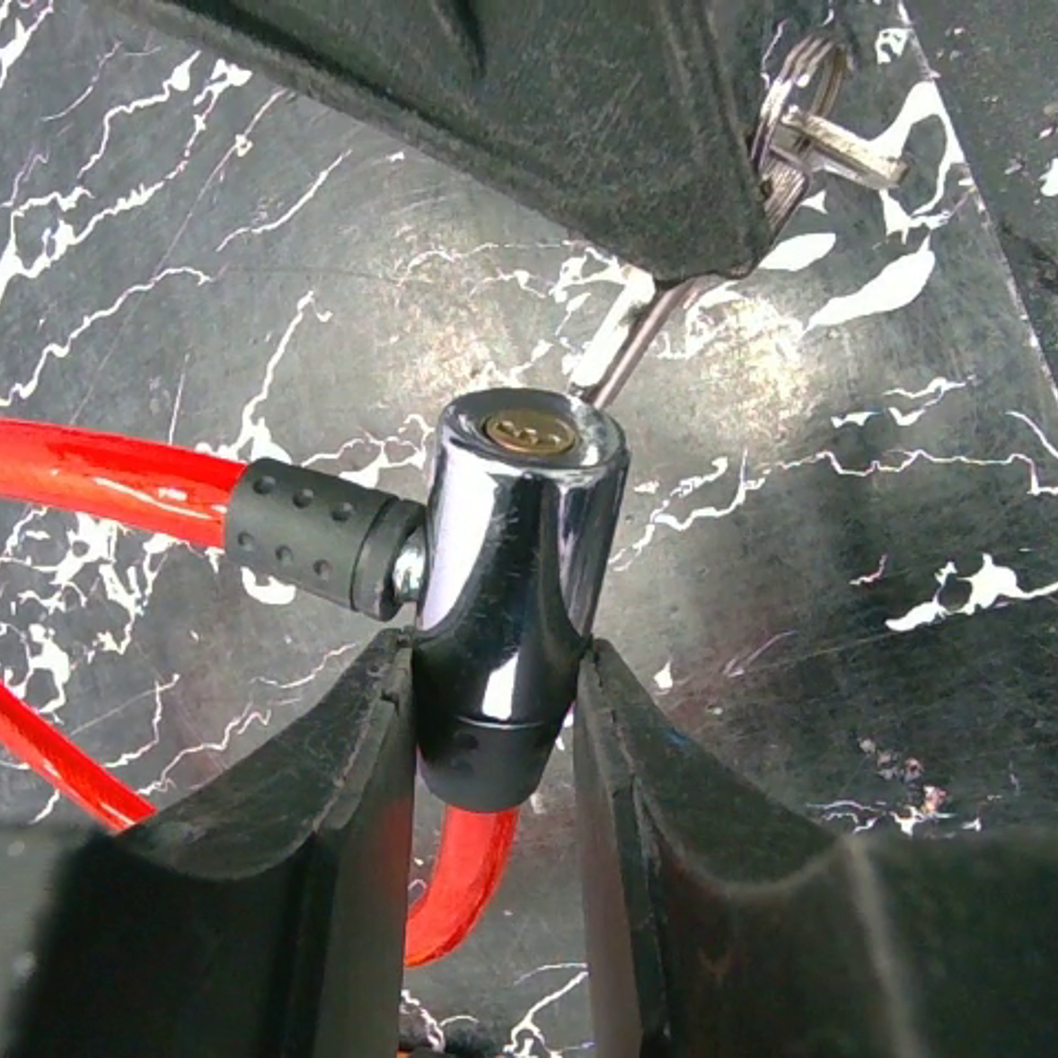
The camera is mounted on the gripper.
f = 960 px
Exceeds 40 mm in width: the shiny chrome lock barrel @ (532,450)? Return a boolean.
False
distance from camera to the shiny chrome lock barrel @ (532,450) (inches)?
4.5
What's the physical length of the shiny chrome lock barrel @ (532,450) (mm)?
62
